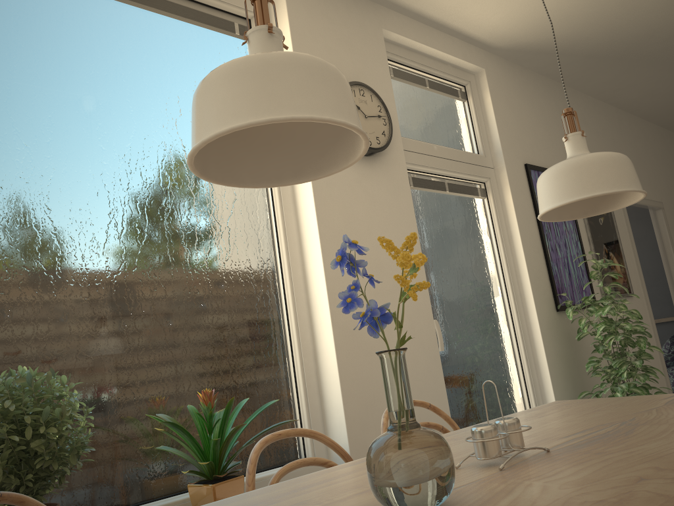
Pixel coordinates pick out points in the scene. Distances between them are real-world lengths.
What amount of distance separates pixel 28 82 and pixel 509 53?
312cm

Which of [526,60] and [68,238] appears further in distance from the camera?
[526,60]

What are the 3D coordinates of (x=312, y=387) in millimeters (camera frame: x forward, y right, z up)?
(2497, -103, -591)

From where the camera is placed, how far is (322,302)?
8.27ft

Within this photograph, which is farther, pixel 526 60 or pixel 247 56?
pixel 526 60

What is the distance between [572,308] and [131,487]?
2.63 m

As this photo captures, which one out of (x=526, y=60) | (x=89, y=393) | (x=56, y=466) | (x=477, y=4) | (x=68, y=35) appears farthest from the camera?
(x=526, y=60)

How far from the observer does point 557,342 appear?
3.63 metres

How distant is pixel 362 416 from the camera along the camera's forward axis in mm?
2456

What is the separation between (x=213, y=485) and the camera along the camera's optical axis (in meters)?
1.85

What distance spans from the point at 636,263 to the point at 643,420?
3950 mm

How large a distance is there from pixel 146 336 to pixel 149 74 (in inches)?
42.2

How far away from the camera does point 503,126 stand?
3.86m

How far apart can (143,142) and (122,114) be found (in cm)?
13

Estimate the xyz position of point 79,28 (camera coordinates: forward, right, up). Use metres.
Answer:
(2.24, -0.99, 0.85)

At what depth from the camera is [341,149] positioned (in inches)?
31.9

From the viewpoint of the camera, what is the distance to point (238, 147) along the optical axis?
0.83 meters

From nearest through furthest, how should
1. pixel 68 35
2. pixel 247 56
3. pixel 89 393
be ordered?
pixel 247 56 < pixel 89 393 < pixel 68 35

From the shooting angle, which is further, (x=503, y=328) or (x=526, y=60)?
(x=526, y=60)

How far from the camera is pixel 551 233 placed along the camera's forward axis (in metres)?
3.90

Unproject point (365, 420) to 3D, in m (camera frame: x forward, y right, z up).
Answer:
(2.46, 0.12, -0.72)

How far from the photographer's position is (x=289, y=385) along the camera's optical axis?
246 cm

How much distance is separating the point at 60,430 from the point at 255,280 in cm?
107
